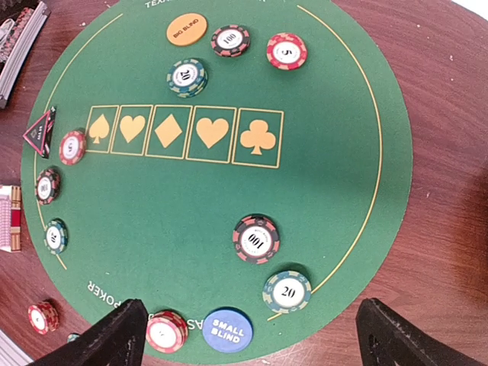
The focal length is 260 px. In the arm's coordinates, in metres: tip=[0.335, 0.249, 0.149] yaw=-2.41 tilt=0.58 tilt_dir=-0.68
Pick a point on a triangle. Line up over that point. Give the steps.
Triangle: at (38, 135)
Going straight down, the gripper lands at: (267, 265)
Error right in the picture: about -0.288 m
Error up in the picture: about 0.143 m
Picture right, in the arm's axes = (cos(yaw), sin(yaw)) = (cos(-2.41), sin(-2.41)) = (-0.744, -0.668)
Picture up, in the arm's axes = (-sin(yaw), cos(yaw)) = (0.668, -0.744)
Move = error right * picture right + error up * picture up = -0.288 * (-0.744, -0.668) + 0.143 * (0.668, -0.744) = (0.310, 0.086) m
Goal = tip + move = (0.335, 0.249) + (0.310, 0.086) = (0.645, 0.335) m
Length of the move = sqrt(0.310^2 + 0.086^2) = 0.322 m
Lined up before the move (within 0.02 m)? 0.322 >= 0.02, so no
